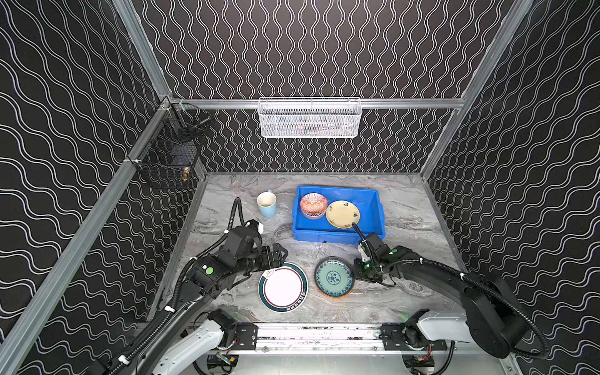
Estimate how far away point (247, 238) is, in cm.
55.1
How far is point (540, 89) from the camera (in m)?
0.65
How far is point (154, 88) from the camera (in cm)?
88.1
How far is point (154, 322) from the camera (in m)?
0.43
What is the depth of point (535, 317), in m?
0.65
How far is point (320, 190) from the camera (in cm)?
104.1
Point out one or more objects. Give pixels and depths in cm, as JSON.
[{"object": "orange patterned ceramic bowl", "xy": [312, 204], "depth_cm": 104.6}, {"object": "lavender ceramic bowl", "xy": [309, 216], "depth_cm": 97.8}, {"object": "white wire mesh basket", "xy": [316, 112], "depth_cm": 60.4}, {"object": "black wire basket", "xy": [168, 161], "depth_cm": 95.6}, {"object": "metal base rail", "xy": [262, 338], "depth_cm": 76.8}]
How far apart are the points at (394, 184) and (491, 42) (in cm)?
62.9
